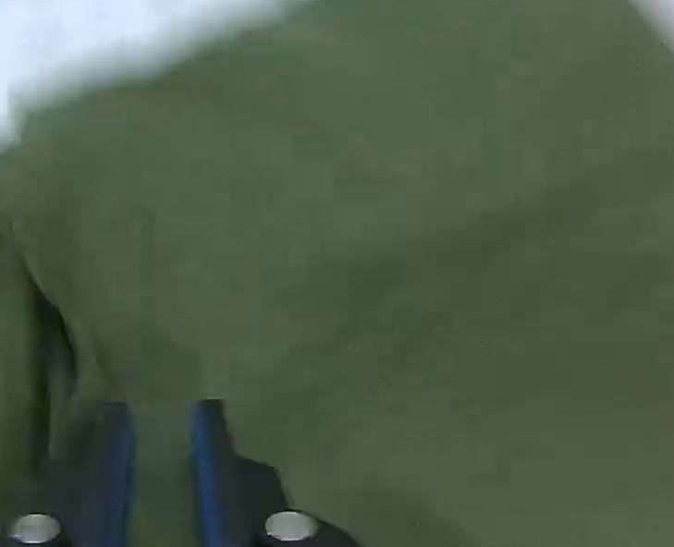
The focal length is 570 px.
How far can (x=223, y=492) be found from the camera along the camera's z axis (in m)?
0.088

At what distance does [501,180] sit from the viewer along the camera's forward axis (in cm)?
16.3

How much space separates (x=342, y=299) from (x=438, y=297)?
0.086 feet

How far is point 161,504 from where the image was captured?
0.130 metres

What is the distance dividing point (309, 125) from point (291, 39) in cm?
4.6

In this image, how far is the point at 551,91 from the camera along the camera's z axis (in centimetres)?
17.7

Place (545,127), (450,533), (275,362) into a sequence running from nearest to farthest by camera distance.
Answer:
(450,533), (275,362), (545,127)

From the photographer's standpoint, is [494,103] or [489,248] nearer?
[489,248]

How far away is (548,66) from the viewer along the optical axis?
0.182m

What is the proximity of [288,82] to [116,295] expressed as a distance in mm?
95

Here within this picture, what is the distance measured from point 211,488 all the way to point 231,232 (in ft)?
0.296

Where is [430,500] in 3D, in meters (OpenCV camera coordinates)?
(0.025, 0.053, 0.127)

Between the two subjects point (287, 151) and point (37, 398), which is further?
point (287, 151)

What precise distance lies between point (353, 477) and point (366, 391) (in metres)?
0.022

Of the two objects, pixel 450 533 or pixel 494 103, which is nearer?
pixel 450 533

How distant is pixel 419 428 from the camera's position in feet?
0.451

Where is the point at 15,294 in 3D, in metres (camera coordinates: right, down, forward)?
(-0.101, 0.007, 0.160)

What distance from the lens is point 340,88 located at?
0.189 m

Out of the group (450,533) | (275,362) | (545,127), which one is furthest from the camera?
(545,127)

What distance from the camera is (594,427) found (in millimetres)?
133

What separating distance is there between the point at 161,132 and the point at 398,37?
0.306ft

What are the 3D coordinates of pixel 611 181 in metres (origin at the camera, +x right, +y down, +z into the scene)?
(0.088, -0.027, 0.162)

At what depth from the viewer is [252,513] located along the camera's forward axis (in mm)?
84
